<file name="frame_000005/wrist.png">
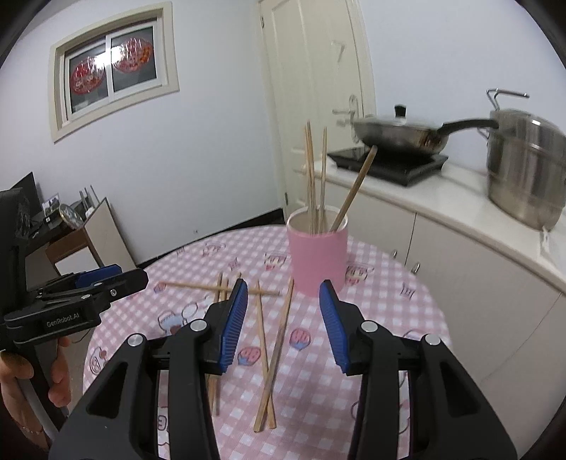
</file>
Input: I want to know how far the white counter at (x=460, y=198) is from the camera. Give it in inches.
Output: 14.8 in.
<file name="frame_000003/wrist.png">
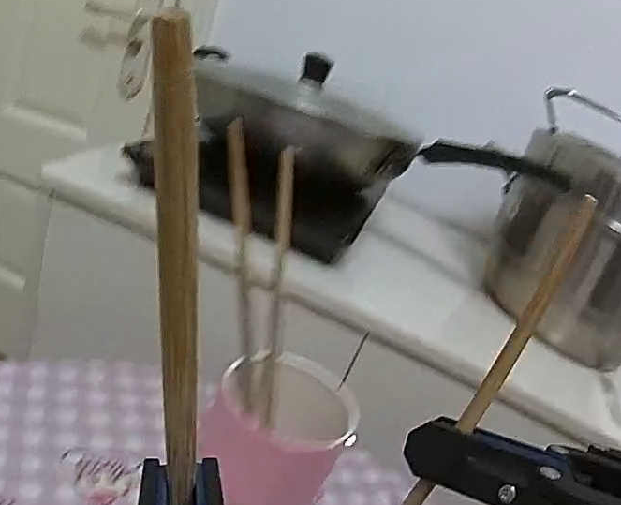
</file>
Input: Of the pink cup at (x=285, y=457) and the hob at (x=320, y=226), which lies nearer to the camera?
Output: The pink cup.
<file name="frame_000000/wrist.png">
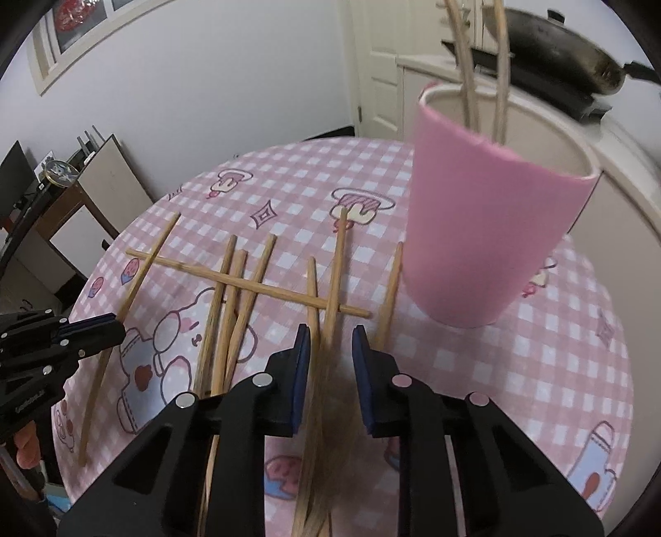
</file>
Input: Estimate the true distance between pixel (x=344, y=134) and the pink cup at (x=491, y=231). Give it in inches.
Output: 68.3 in.
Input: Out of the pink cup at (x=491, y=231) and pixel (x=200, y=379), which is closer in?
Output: The pink cup at (x=491, y=231).
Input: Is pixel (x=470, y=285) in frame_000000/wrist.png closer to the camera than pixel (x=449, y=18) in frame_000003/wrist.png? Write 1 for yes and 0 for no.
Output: 1
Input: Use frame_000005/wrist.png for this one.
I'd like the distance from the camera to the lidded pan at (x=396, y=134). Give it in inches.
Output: 18.3 in.
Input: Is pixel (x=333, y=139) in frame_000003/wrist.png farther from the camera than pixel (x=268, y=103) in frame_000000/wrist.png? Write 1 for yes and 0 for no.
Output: 0
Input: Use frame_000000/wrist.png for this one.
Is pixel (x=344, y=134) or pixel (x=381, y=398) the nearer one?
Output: Pixel (x=381, y=398).
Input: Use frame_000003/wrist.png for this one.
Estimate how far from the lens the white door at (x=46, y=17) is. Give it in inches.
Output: 41.9 in.
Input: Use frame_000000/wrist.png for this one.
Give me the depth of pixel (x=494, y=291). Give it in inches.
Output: 3.9 in.
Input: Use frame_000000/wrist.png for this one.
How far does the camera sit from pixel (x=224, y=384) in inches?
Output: 5.1 in.
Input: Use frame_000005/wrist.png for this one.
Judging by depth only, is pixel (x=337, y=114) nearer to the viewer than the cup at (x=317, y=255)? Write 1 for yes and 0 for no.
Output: 0
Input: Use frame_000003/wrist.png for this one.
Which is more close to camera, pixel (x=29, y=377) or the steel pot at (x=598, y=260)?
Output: Pixel (x=29, y=377).
